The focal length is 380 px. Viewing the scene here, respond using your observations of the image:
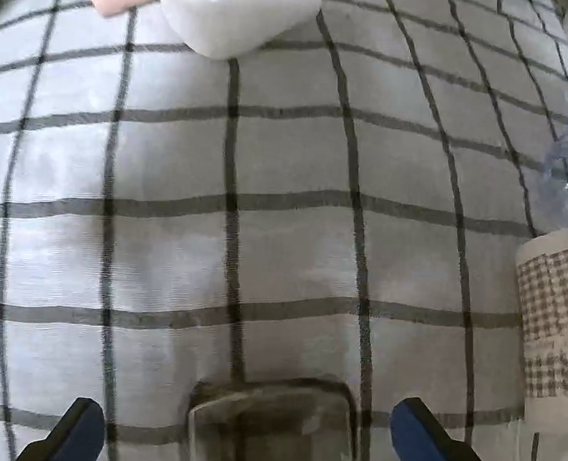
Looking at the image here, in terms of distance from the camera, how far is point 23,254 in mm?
160

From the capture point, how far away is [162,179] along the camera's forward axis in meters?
0.179

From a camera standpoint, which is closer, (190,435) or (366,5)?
(190,435)

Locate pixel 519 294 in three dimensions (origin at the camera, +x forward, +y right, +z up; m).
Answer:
(0.188, 0.136, -0.030)

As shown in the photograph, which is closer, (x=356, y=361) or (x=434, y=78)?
(x=356, y=361)

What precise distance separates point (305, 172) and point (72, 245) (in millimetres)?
119

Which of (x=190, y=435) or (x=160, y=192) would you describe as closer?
(x=190, y=435)

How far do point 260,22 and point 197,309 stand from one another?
0.476 ft

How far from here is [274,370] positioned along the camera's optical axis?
0.530 ft

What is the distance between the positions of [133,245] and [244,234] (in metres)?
0.052

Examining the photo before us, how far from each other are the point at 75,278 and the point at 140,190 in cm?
5.3

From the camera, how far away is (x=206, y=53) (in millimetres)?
190

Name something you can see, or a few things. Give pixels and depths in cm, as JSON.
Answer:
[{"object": "checked cloth", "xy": [190, 223], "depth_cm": 17.5}, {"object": "white cup", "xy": [240, 2], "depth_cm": 16.2}]

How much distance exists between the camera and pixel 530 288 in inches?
6.44

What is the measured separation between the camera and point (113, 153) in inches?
7.07

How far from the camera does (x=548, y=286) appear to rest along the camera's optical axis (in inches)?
5.96

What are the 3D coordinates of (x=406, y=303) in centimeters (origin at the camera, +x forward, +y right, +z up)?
(17.8, 6.0, -3.4)

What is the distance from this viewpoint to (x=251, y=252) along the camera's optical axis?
0.175 meters
